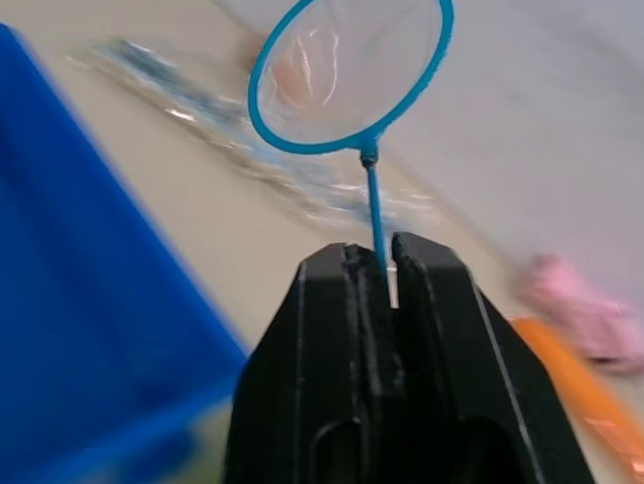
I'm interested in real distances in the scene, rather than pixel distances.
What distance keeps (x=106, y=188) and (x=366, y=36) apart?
0.567 ft

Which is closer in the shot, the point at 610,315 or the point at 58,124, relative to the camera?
the point at 58,124

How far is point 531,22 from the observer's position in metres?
0.594

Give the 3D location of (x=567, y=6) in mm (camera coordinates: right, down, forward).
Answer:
(270, -259, 573)

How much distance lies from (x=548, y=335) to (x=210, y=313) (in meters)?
0.379

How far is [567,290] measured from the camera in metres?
0.583

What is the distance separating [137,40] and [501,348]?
595mm

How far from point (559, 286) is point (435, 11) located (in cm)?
48.0

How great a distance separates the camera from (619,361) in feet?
1.741

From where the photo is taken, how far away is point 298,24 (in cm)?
19.9

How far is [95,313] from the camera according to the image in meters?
0.284

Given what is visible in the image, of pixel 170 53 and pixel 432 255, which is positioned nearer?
pixel 432 255

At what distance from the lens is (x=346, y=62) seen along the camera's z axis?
0.179m

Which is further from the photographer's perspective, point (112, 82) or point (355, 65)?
point (112, 82)

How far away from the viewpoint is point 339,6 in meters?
0.184

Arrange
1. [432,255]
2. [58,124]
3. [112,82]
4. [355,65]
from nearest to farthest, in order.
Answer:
[432,255] → [355,65] → [58,124] → [112,82]

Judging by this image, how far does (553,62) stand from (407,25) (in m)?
0.498

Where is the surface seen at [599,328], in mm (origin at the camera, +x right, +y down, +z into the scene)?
(292, 92, 548)

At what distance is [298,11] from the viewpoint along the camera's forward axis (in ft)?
0.653

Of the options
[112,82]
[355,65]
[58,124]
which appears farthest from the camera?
[112,82]

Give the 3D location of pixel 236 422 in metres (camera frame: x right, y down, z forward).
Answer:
(-0.010, 0.021, 0.062)

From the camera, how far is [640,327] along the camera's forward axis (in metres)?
0.572

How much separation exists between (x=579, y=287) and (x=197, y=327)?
489 millimetres
